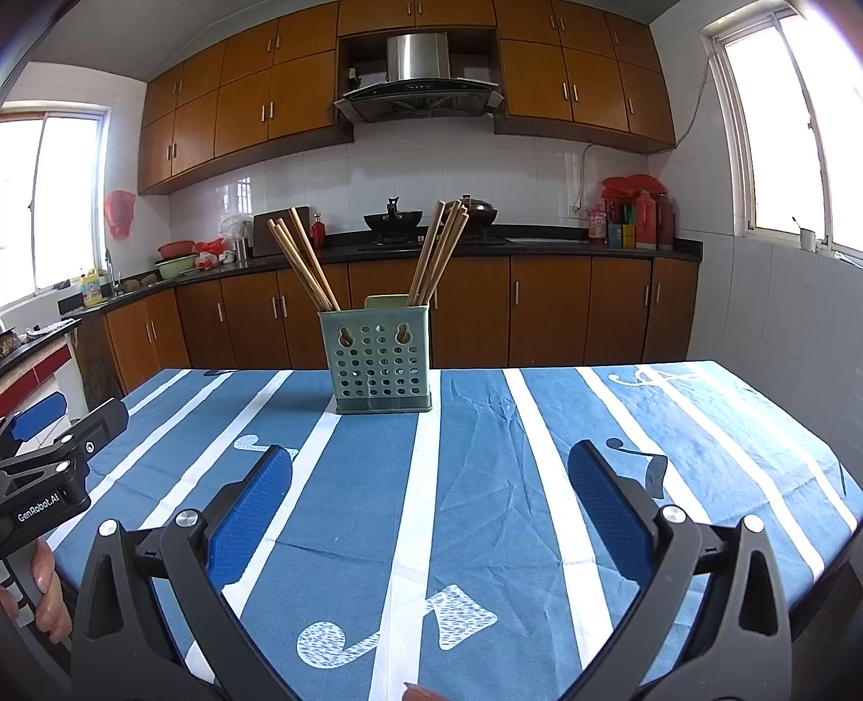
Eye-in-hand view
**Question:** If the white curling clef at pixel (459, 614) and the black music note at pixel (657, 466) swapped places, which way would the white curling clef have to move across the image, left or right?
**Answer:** Right.

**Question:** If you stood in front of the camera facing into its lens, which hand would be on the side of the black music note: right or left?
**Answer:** Left.

